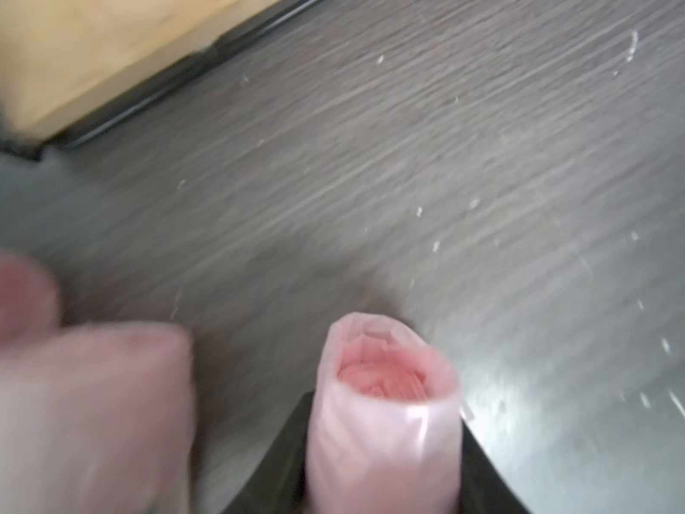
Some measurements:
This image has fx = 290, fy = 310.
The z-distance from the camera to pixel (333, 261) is 0.106 meters.
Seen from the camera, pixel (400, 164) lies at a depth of 0.105 meters.
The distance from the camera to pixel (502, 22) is 0.102 meters.
